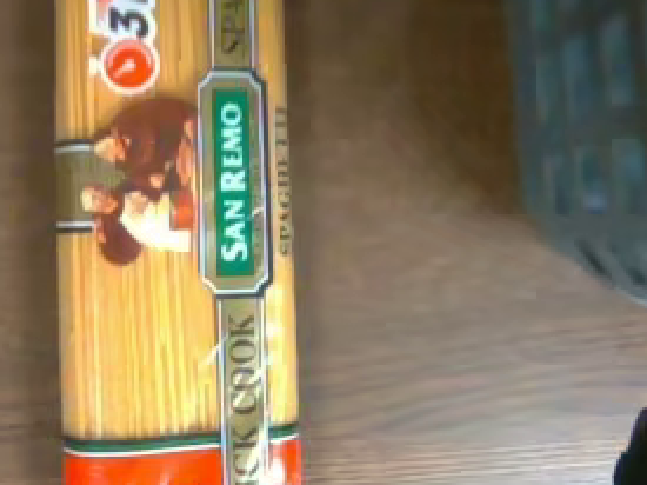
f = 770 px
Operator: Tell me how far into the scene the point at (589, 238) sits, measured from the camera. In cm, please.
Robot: 27.4
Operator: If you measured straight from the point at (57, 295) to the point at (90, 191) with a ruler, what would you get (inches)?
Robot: 2.0
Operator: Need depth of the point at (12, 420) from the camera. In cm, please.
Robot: 28.0
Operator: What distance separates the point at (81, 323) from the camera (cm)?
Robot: 26.0
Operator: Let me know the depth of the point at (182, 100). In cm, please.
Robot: 26.5
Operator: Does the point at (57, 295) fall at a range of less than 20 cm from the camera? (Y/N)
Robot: N
